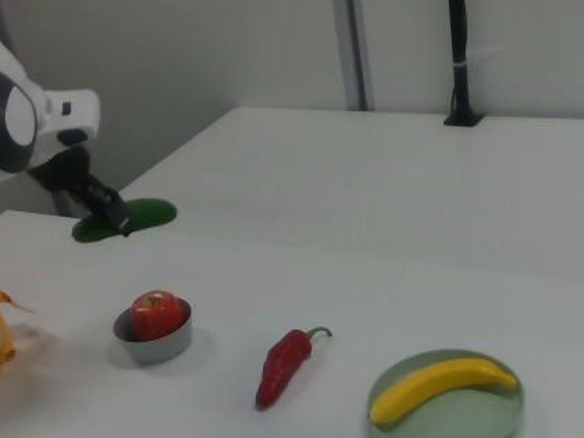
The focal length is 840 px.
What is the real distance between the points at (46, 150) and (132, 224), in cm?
18.8
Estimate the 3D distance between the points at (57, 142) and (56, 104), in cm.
4.7
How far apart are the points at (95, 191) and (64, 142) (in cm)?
9.1
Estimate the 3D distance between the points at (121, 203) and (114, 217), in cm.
2.1
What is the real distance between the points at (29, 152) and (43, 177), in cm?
13.3
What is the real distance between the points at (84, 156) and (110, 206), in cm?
7.0
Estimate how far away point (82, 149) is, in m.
1.061
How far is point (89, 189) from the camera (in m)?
1.077
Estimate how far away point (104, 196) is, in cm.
107.1
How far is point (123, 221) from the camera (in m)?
1.146
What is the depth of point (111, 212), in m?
1.088
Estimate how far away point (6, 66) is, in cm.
92.7
